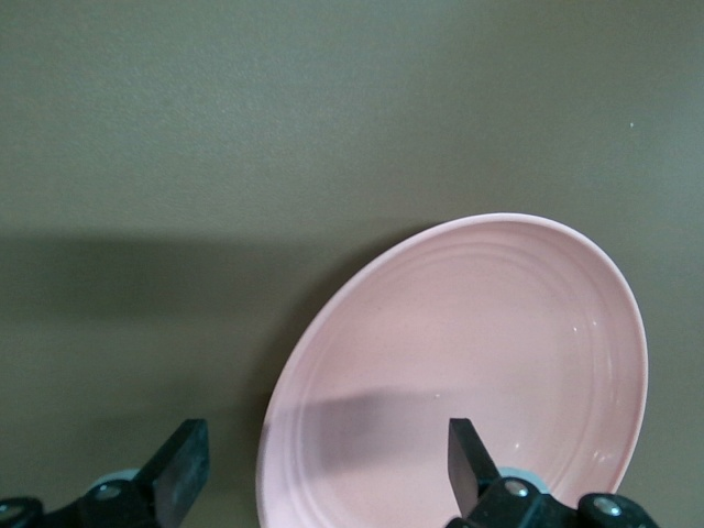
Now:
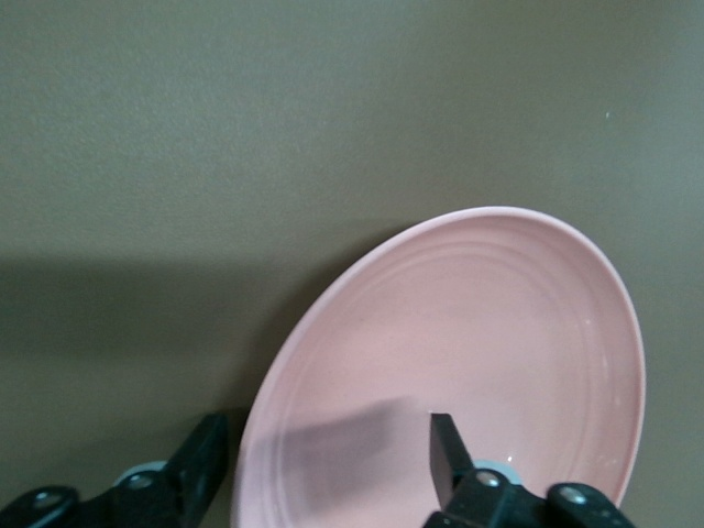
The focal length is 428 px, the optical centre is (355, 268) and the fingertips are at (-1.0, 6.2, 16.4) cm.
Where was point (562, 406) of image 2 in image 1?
[566, 401]
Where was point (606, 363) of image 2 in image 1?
[611, 364]
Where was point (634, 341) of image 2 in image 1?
[639, 346]
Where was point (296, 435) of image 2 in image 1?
[315, 406]
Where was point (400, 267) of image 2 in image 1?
[418, 263]
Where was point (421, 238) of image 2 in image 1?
[439, 238]
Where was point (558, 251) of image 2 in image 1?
[570, 257]
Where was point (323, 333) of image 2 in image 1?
[344, 319]
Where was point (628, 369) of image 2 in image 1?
[632, 371]
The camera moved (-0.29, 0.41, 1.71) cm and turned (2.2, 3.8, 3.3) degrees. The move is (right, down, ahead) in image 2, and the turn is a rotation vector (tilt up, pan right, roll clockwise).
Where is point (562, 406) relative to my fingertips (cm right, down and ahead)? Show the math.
Same point in image 1: (566, 401)
Lens distortion: small
With the camera's turn undone = (566, 401) rotated by (-2.2, -3.8, -3.3) degrees = (542, 403)
Parallax in x = 542 - 562 = -20 px
Pixels from centre = 542 - 355 = 187 px
Depth = (focal length * move right - pixels from centre * move ahead) / parallax = (428 * (-0.29) - 187 * 1.71) / (-20) = (-124.12 - 319.77) / (-20) = -443.89 / (-20) = 22.2 cm
Right of the camera: about 10.9 cm
Down from the camera: about 7.2 cm
Offset = (right, down, depth) - fingertips = (10.9, 7.2, 22.2) - (-1.0, 6.2, 16.4) = (11.9, 1.0, 5.8) cm
If I closed now, would that point be between the fingertips? no
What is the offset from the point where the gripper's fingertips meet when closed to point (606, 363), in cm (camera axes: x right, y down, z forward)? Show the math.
Same point in image 1: (611, 364)
Lens distortion: small
With the camera's turn undone = (611, 364) rotated by (-2.2, -3.8, -3.3) degrees = (581, 364)
Parallax in x = 581 - 606 = -25 px
Pixels from centre = 581 - 355 = 226 px
Depth = (focal length * move right - pixels from centre * move ahead) / parallax = (428 * (-0.29) - 226 * 1.71) / (-25) = (-124.12 - 386.46) / (-25) = -510.58 / (-25) = 20.4 cm
Right of the camera: about 12.1 cm
Down from the camera: about 4.6 cm
Offset = (right, down, depth) - fingertips = (12.1, 4.6, 20.4) - (-1.0, 6.2, 16.4) = (13.1, -1.6, 4.0) cm
If I closed now, would that point be between the fingertips? no
